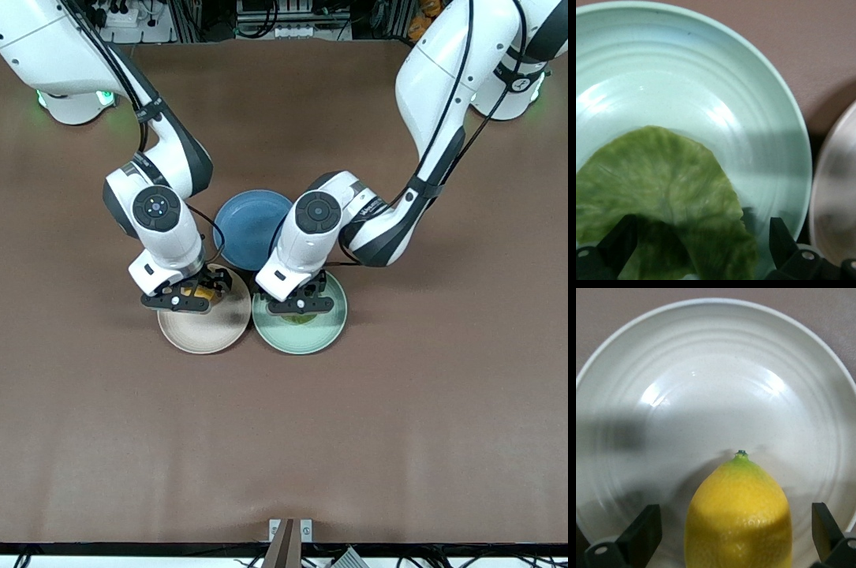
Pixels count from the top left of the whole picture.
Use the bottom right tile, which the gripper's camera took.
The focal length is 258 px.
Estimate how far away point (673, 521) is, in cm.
17.6
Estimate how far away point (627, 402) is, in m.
0.166
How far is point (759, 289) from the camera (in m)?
0.176
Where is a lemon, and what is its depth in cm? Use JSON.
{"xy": [738, 515], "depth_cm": 12.4}
